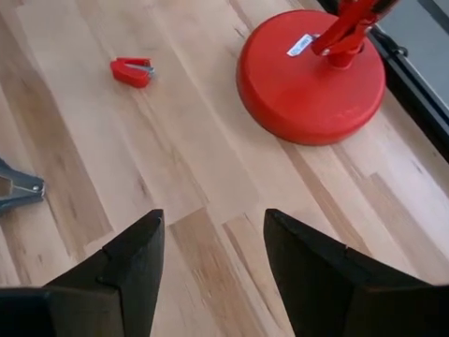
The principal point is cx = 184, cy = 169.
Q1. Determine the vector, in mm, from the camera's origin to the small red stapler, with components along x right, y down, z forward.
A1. (-58, -97, 304)

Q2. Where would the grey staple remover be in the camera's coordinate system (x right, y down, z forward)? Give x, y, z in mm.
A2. (-147, 11, 266)

